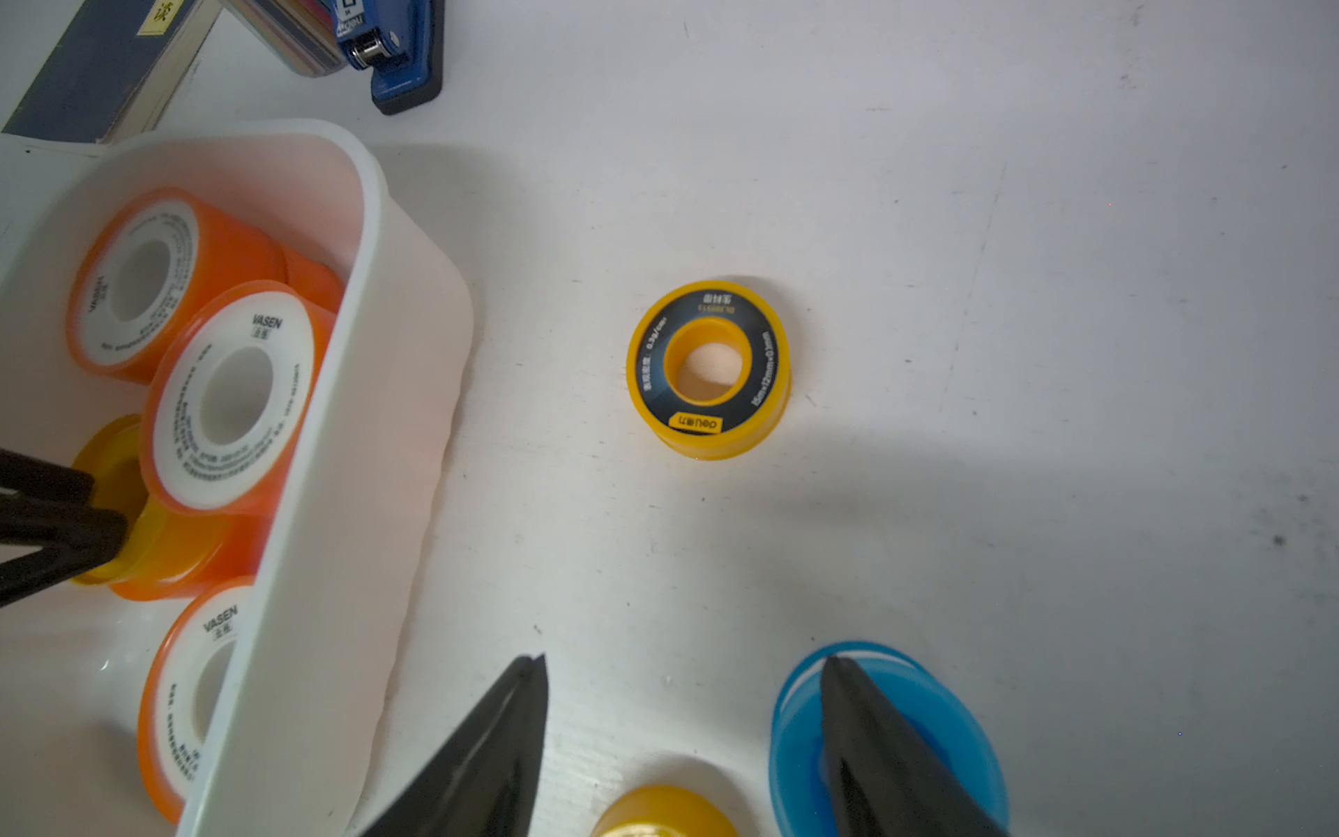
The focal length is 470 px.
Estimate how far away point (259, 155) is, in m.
0.168
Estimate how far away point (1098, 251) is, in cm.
15.4
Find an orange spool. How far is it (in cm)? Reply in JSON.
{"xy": [174, 251], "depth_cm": 17.4}
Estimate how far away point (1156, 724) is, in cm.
12.3
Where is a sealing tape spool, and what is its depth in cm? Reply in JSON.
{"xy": [708, 425], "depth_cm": 15.0}
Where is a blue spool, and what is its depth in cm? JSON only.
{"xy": [927, 704], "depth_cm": 11.6}
